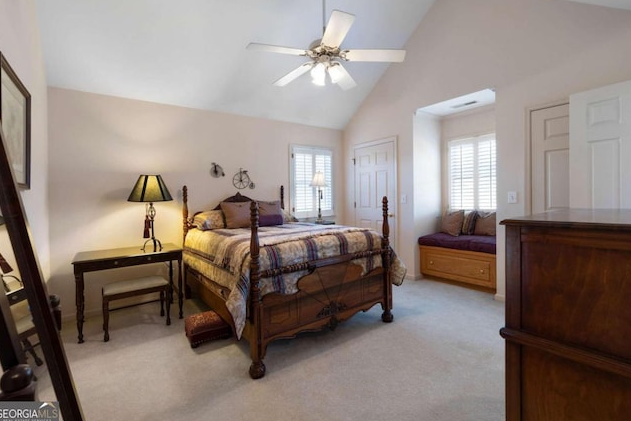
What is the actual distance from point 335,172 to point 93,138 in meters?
3.52

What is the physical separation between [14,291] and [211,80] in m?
3.27

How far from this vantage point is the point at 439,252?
424cm

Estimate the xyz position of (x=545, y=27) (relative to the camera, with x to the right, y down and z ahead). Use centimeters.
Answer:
(232, -185, 302)

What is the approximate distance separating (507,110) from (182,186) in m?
3.99

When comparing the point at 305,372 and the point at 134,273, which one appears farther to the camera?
the point at 134,273

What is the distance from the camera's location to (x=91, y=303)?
3306 millimetres

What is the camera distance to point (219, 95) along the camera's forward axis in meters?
3.92

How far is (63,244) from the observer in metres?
3.17

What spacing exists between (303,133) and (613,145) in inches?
147

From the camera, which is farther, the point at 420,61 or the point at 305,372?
the point at 420,61

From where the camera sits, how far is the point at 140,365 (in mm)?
2289

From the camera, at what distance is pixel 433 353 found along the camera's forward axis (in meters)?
2.38

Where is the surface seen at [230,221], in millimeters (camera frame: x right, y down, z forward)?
(-1064, 138, 3755)

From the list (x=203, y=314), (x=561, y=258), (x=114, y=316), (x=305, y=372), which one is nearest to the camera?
(x=561, y=258)

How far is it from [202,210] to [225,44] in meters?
2.05

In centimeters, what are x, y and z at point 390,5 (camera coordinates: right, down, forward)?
(93, -253, 369)

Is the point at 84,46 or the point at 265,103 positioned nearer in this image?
the point at 84,46

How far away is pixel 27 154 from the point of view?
7.62 ft

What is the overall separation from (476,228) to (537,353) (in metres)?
3.68

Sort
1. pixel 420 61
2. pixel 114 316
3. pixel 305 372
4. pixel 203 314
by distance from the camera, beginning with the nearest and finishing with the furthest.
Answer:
pixel 305 372
pixel 203 314
pixel 114 316
pixel 420 61

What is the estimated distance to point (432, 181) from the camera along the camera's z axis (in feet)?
15.2

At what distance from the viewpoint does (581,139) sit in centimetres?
268
